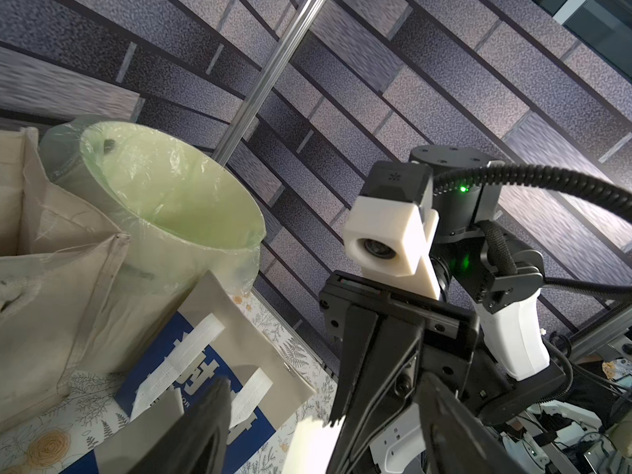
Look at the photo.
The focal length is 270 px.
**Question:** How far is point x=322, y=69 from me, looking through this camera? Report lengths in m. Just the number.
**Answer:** 0.717

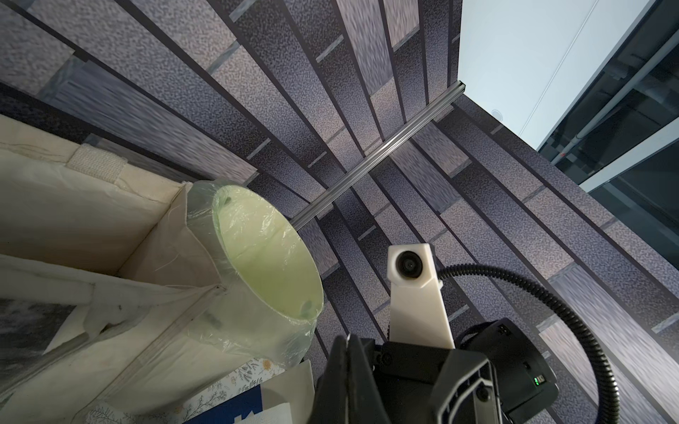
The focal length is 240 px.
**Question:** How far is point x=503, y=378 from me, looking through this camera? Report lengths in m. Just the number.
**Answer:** 0.200

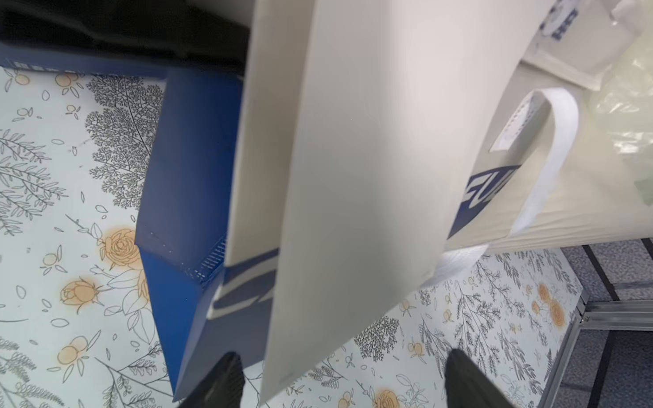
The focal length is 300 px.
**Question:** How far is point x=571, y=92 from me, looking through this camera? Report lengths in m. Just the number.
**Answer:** 0.139

